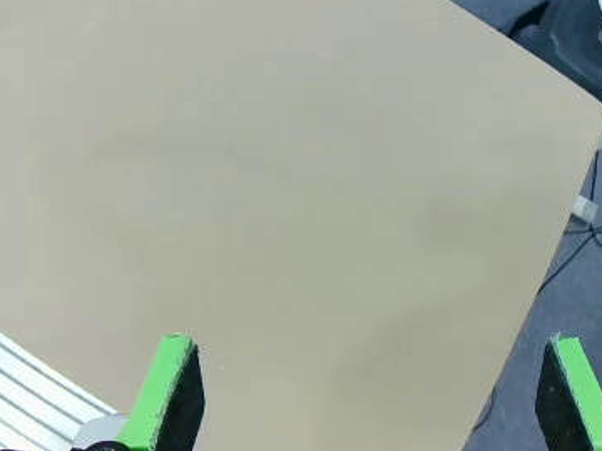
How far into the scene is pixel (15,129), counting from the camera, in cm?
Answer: 61.0 centimeters
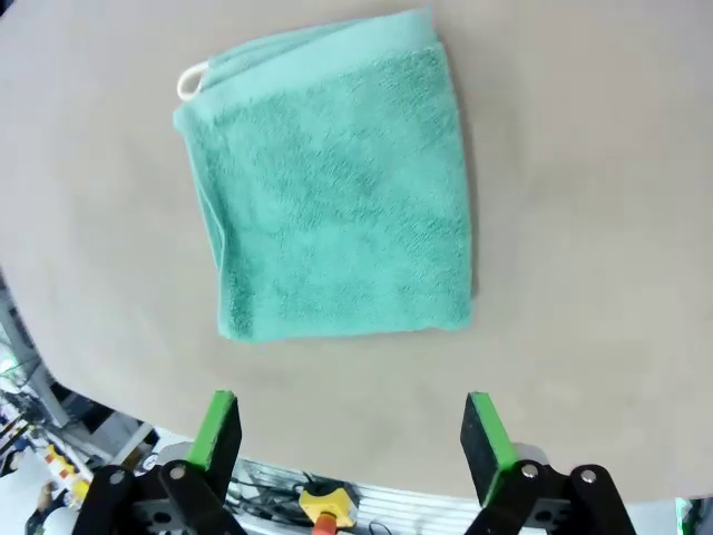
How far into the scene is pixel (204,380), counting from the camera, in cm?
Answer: 39.9 centimeters
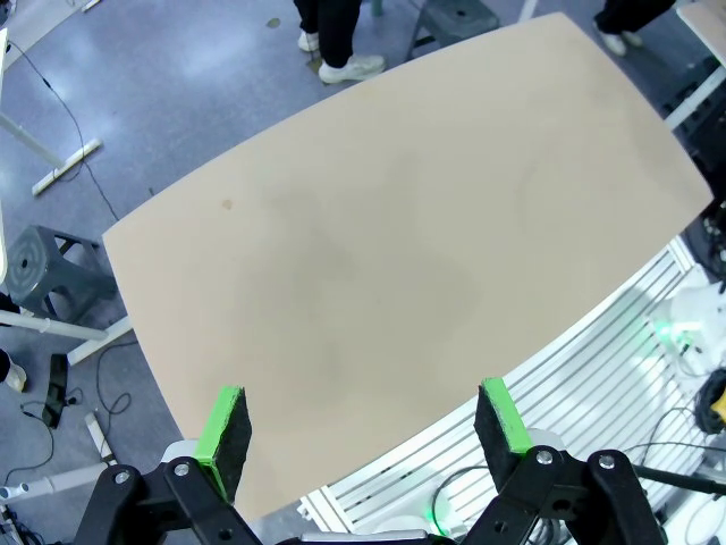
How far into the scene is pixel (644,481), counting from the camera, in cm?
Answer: 68.2 centimeters
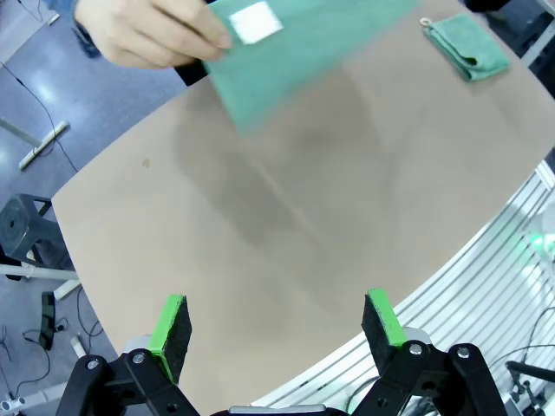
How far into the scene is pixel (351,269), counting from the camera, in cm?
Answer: 52.3 centimeters
